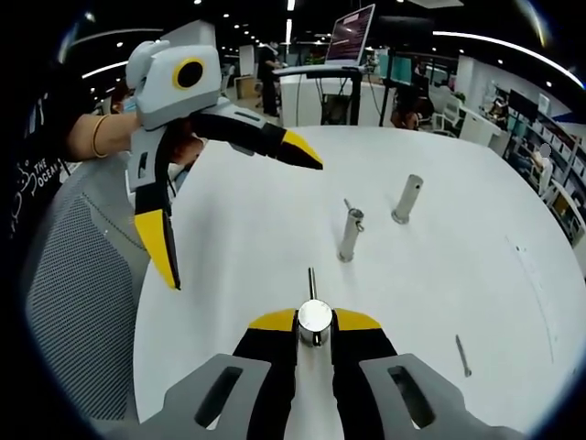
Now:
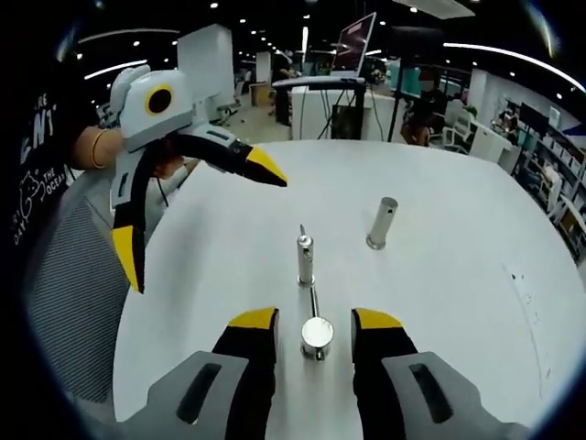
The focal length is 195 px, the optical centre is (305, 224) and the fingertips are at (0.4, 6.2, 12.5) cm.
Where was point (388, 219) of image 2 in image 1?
[415, 195]
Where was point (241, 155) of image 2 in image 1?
[276, 137]
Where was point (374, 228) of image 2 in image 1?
[401, 204]
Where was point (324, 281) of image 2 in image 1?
[362, 256]
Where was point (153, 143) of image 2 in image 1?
[174, 122]
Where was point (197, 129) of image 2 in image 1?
[223, 110]
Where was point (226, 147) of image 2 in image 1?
[259, 128]
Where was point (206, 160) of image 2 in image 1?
[232, 143]
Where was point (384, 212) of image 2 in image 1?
[411, 187]
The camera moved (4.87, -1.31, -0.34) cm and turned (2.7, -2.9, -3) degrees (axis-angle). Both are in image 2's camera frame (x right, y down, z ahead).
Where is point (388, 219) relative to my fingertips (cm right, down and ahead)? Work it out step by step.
Same point in image 1: (415, 195)
Lens distortion: too large to triangulate
Estimated depth ≈ 20.0 cm
Right of the camera ≈ 9.2 cm
Down from the camera ≈ -0.5 cm
From the fingertips = (right, down, depth) - fingertips = (9.2, -0.5, 20.0) - (0.4, 6.2, 12.5) = (8.8, -6.7, 7.5) cm
Between the fingers? no
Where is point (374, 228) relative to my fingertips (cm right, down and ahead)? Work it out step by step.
Same point in image 1: (401, 204)
Lens distortion: too large to triangulate
Estimated depth ≈ 21.9 cm
Right of the camera ≈ 8.2 cm
Down from the camera ≈ 0.5 cm
From the fingertips = (right, down, depth) - fingertips = (8.2, 0.5, 21.9) - (0.4, 6.2, 12.5) = (7.8, -5.7, 9.4) cm
Between the fingers? no
